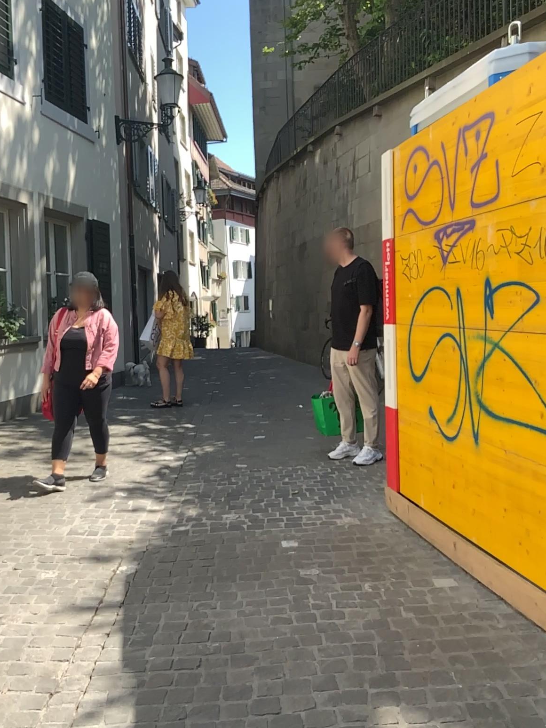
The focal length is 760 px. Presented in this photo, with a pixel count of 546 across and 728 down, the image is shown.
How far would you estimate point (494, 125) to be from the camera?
311cm

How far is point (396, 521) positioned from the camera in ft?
14.4

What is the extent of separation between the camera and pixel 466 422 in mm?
3563

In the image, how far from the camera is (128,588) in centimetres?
355

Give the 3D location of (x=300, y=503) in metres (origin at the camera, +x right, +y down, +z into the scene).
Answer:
(0.18, 0.89, 4.86)

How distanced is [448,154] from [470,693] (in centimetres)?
234

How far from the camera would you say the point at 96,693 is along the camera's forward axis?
8.56 feet

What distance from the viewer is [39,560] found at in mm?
3910

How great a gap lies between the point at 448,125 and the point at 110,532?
2.87 meters

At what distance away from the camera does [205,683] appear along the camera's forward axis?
2652 mm

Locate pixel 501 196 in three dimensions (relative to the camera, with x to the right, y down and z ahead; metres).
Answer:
(0.92, -0.67, 3.07)

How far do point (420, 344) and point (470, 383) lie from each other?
2.11ft

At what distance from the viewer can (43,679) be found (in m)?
2.70

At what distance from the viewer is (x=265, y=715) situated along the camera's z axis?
2442mm

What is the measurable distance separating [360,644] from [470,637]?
420 millimetres

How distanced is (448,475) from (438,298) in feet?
2.90

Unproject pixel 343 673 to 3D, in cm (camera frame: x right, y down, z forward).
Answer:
(25, 109, 269)
